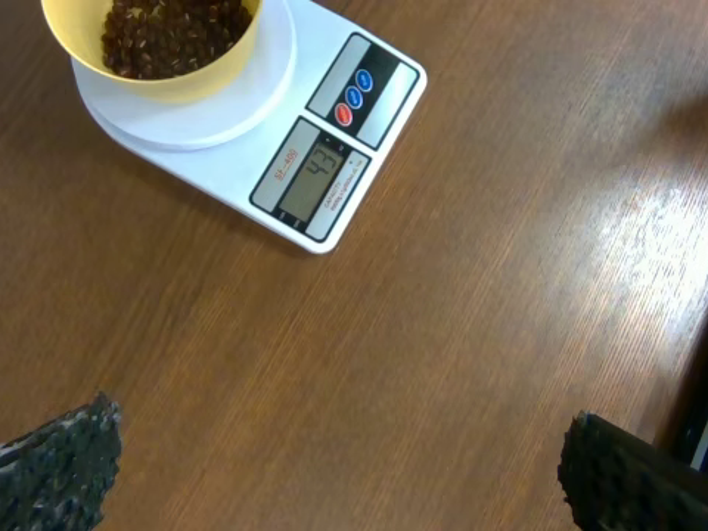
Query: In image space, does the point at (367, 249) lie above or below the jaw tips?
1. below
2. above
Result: 2
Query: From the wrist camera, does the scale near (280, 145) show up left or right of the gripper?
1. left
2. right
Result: 1
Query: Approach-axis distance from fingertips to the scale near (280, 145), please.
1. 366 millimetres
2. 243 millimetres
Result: 2
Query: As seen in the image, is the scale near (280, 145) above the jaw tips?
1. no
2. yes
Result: 2
